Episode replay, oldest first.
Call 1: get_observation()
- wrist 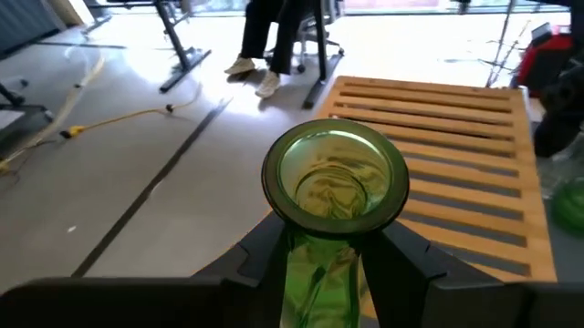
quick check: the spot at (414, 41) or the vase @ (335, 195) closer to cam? the vase @ (335, 195)
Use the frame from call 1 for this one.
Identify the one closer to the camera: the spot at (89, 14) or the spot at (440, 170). the spot at (440, 170)
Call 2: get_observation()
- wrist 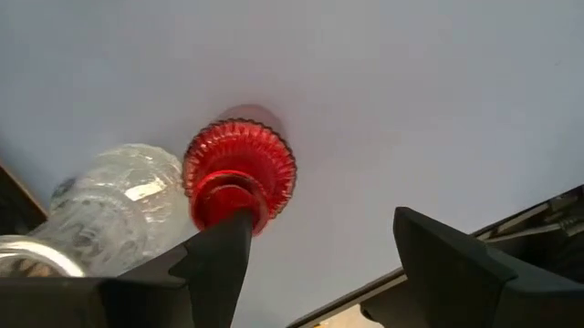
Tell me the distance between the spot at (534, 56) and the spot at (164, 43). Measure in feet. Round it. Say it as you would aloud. one foot
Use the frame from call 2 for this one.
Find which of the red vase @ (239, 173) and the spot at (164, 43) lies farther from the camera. the spot at (164, 43)
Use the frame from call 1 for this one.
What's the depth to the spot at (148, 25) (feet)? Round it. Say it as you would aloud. thirteen feet
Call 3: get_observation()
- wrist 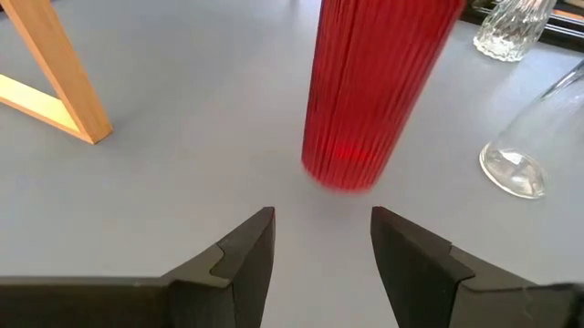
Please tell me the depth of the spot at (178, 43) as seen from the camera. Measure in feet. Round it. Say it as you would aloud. one foot
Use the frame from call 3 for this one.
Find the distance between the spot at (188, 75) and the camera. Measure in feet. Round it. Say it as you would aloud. one foot
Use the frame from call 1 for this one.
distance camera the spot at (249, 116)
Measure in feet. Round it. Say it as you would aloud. seven feet
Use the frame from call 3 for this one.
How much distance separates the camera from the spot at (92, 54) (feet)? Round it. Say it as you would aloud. one foot
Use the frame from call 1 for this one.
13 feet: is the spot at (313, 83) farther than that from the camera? no
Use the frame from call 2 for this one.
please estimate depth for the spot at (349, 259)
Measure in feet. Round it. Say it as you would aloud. one foot
